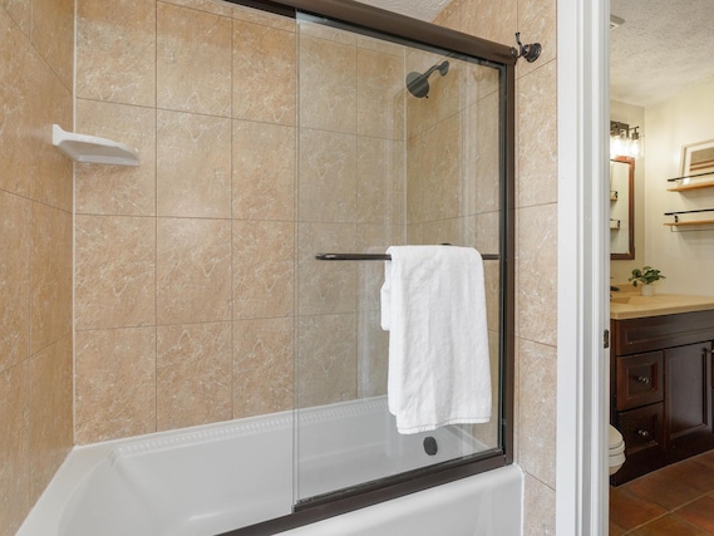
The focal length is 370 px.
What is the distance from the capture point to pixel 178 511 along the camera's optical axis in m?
1.46

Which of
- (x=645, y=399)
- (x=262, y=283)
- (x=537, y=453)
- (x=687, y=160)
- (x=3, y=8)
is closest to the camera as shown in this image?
(x=3, y=8)

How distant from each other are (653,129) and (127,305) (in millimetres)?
3715

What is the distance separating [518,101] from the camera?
129 centimetres

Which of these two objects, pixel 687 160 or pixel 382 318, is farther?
pixel 687 160

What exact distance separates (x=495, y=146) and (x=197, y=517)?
5.95 feet

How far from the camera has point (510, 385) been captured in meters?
1.31

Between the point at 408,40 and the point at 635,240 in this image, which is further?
the point at 635,240

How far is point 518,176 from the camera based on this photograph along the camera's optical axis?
4.24 ft

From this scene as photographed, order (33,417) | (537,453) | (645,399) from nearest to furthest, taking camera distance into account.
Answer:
1. (33,417)
2. (537,453)
3. (645,399)

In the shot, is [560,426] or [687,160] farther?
[687,160]

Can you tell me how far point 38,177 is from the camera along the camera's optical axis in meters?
1.09

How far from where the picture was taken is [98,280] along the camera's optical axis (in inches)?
56.9

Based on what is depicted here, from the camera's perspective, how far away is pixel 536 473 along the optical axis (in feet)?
4.07

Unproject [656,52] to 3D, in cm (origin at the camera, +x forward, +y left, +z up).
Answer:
(221, -176, 127)

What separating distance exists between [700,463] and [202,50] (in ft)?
11.4

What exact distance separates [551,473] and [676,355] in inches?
60.8

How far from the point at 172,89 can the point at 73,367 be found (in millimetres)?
1156

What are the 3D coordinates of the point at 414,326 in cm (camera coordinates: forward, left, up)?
(114, -17, -18)

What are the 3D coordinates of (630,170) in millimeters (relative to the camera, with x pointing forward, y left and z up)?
(2831, -2058, 737)

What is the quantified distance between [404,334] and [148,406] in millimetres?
1126

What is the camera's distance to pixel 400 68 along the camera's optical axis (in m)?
1.23

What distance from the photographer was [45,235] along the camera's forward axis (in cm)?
115
